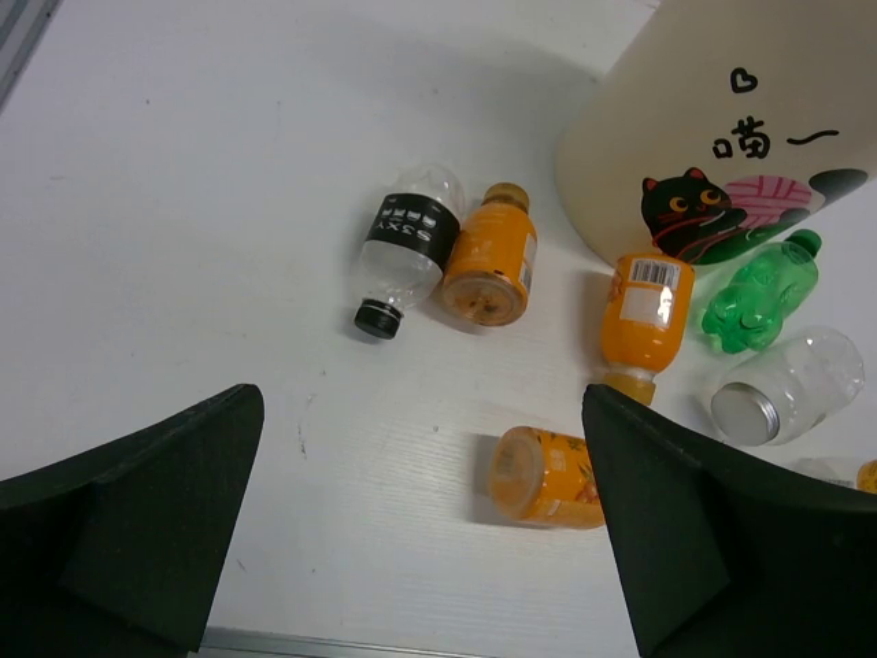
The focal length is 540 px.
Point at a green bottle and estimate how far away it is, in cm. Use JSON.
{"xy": [747, 311], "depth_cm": 45.9}
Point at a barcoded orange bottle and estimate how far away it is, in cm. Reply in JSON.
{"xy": [488, 274], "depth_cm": 37.1}
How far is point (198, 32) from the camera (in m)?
0.45
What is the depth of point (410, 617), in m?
0.36
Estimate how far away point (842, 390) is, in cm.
44.6
